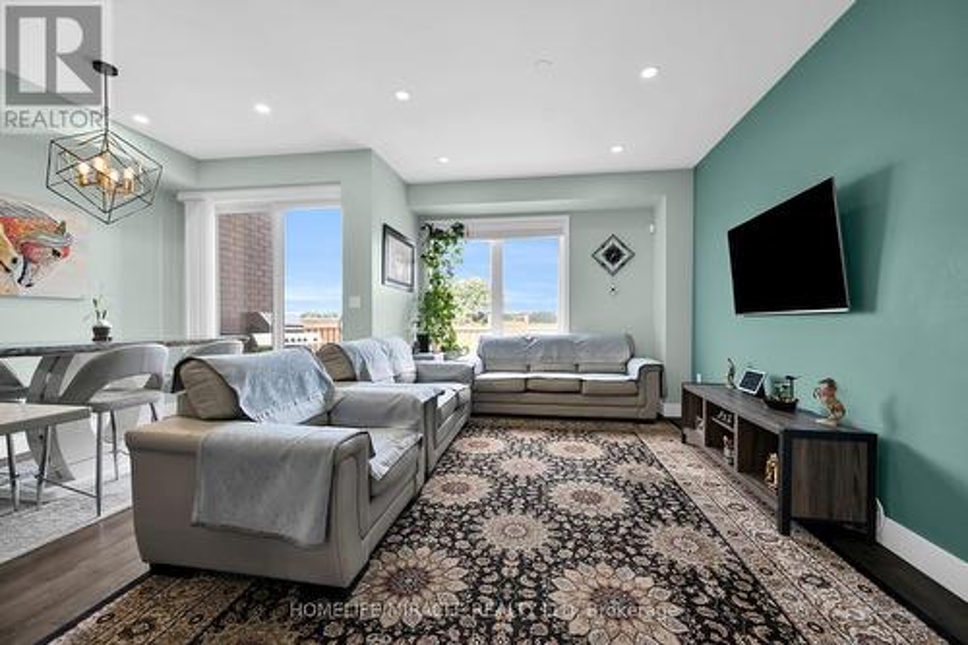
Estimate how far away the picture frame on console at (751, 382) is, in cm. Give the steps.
Edge pixels: (737, 384), (766, 383)
True span ≈ 22.0 cm
Span in pixels = √((766 − 737)² + (384 − 383)²) = 29 px
Focal length ≈ 400 px
Distance = focal length × true span / span in pixels = 400 × 22.0 / 29 = 303.4 cm
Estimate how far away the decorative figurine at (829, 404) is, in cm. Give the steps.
Edge pixels: (825, 377), (834, 425)
True span ≈ 25.2 cm
Span in pixels = √((834 − 825)² + (425 − 377)²) = 49 px
Distance = focal length × true span / span in pixels = 400 × 25.2 / 49 = 205.7 cm
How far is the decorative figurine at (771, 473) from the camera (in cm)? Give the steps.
Edge pixels: (771, 452), (771, 489)
True span ≈ 21.5 cm
Span in pixels = 489 − 452 = 37 px
Distance = focal length × true span / span in pixels = 400 × 21.5 / 37 = 232.4 cm
